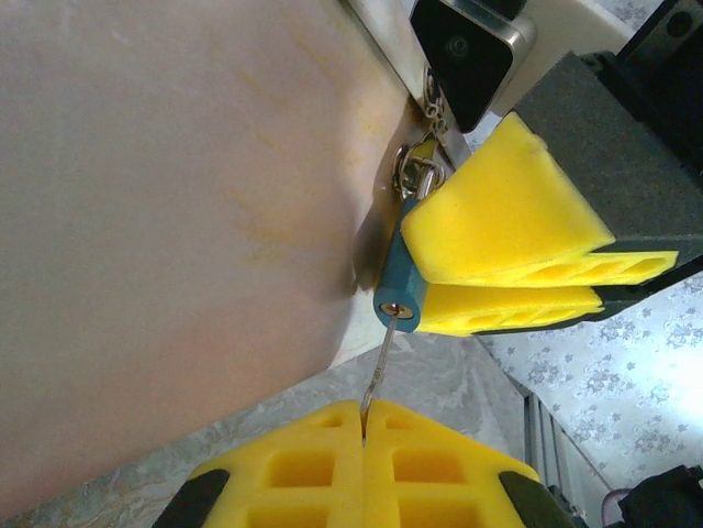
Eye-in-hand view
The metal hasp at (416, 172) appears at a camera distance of 12.5 centimetres.
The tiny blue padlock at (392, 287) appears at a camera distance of 9.9 centimetres.
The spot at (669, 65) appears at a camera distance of 11.5 centimetres.
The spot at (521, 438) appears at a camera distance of 53.7 centimetres.
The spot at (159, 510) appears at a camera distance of 17.7 centimetres.
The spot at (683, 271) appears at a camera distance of 11.9 centimetres.
